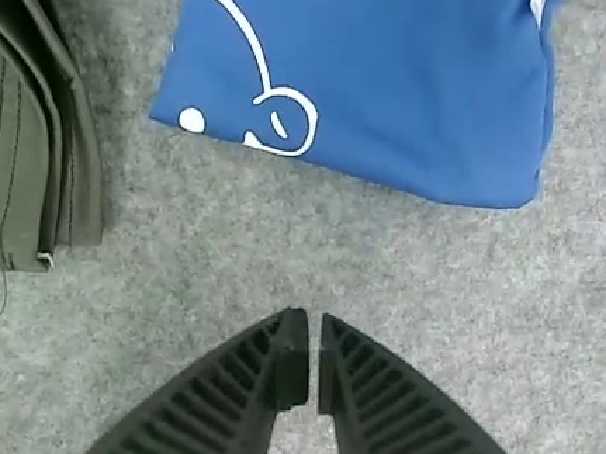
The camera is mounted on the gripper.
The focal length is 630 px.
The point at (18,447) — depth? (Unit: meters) ~0.267 m
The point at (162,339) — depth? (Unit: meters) ~0.268 m
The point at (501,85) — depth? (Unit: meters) ~0.238 m
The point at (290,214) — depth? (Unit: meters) ~0.267 m
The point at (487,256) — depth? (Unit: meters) ~0.280 m
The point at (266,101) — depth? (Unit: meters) ~0.243 m
